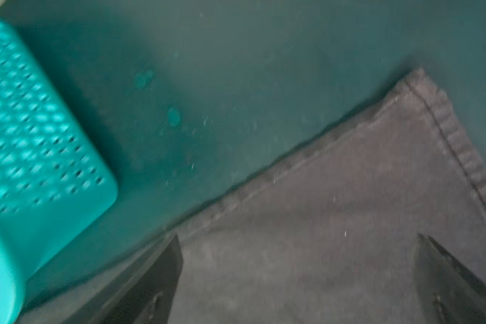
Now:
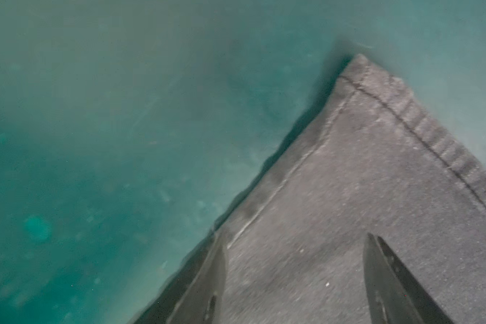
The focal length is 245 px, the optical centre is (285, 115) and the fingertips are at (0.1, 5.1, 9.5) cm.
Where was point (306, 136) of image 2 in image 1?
[363, 114]
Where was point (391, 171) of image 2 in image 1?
[420, 163]
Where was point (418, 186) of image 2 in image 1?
[439, 184]
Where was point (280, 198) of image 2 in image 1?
[331, 152]
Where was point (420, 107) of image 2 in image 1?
[455, 121]
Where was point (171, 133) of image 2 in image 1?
[274, 83]
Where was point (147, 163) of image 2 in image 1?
[251, 98]
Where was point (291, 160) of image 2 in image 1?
[348, 127]
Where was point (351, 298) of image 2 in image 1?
[359, 257]
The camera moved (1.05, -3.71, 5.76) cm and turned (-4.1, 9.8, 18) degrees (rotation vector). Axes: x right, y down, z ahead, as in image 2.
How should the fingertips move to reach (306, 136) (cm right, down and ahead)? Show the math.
In image 1: (363, 114)
Lens distortion: small
With the camera's turn undone = (363, 114) rotated by (4.1, -9.8, -18) degrees = (313, 80)
Disparity in y = 80 - 136 = -56 px
Pixels from centre = 80 - 115 = -35 px
Depth = (focal length * move down - pixels from centre * move ahead) / disparity = (245 * (-3.71) - (-35) * 5.76) / (-56) = (-908.95 - (-201.6)) / (-56) = -707.35 / (-56) = 12.6 cm
Right of the camera = (x - centre x) * depth / focal length = (306 - 285) * 12.6 / 245 = 1.1 cm
Down from the camera = (y - centre y) * depth / focal length = (136 - 115) * 12.6 / 245 = 1.1 cm
Offset = (right, down, depth) - fingertips = (1.1, 1.1, 12.6) - (0.1, 5.1, 9.5) = (1.0, -4.0, 3.1) cm
Between the fingers? no
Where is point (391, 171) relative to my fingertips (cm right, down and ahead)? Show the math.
In image 1: (420, 163)
Lens distortion: small
With the camera's turn undone = (420, 163) rotated by (4.1, -9.8, -18) degrees = (374, 108)
Disparity in y = 108 - 171 = -63 px
Pixels from centre = 108 - 115 = -7 px
Depth = (focal length * move down - pixels from centre * move ahead) / disparity = (245 * (-3.71) - (-7) * 5.76) / (-63) = (-908.95 - (-40.32)) / (-63) = -868.63 / (-63) = 13.8 cm
Right of the camera: about 6.0 cm
Down from the camera: about 2.9 cm
Offset = (right, down, depth) - fingertips = (6.0, 2.9, 13.8) - (0.1, 5.1, 9.5) = (5.9, -2.2, 4.3) cm
Between the fingers? no
